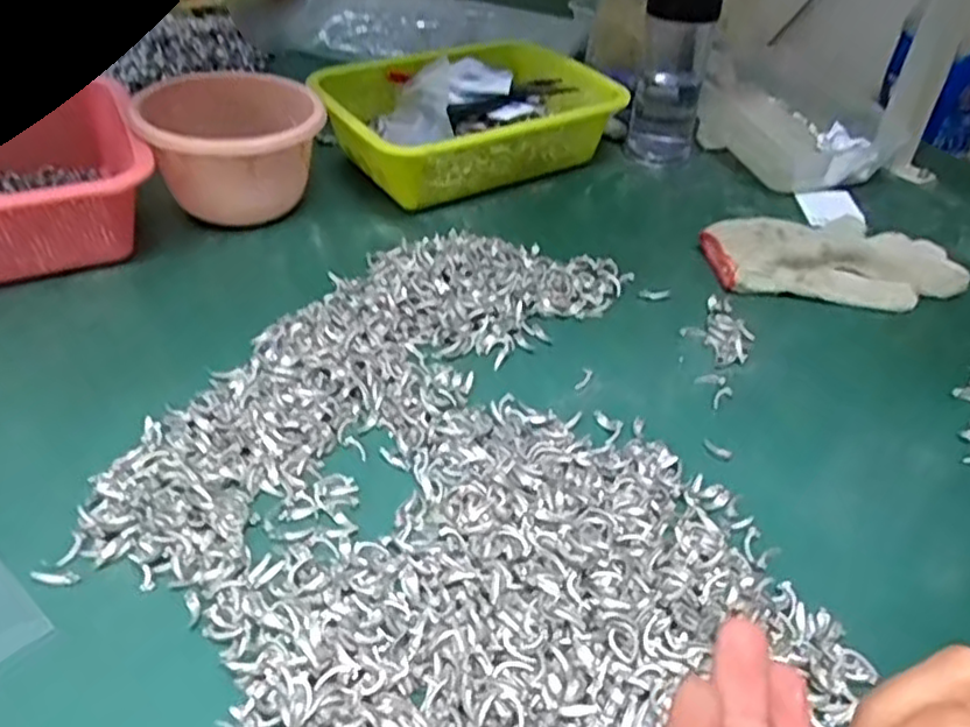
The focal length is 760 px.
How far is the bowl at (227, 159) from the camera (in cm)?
64.8
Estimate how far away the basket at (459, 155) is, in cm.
73.7
